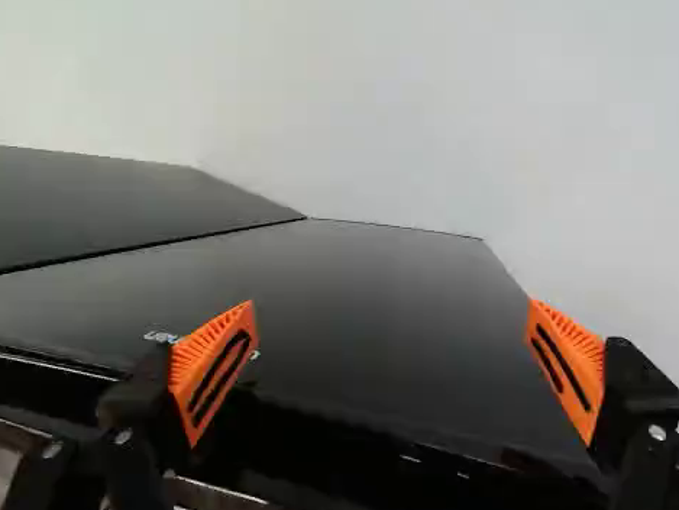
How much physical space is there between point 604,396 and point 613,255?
34.96 inches

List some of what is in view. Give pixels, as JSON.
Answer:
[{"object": "glossy black fridge door", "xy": [391, 306]}]

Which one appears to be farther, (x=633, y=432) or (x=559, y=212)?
(x=559, y=212)

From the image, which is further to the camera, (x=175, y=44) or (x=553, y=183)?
(x=175, y=44)

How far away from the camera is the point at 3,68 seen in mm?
1251

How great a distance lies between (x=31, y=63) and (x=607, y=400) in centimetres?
168.4

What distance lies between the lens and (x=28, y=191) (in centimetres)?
49.1

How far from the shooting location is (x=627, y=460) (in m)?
0.091

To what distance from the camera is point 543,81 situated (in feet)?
2.493

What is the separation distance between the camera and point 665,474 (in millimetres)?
85

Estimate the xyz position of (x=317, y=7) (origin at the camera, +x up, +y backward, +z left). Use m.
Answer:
(0.654, -0.894, 0.058)

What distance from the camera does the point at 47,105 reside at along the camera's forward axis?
1.218 m

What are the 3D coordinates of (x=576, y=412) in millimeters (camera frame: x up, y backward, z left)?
(-60, -124, -91)

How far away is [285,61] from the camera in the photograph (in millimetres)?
945

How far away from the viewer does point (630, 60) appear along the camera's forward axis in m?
0.695

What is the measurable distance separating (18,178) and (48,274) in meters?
0.300

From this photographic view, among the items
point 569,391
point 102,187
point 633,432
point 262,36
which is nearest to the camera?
point 633,432

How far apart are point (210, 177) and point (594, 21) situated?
1062 millimetres
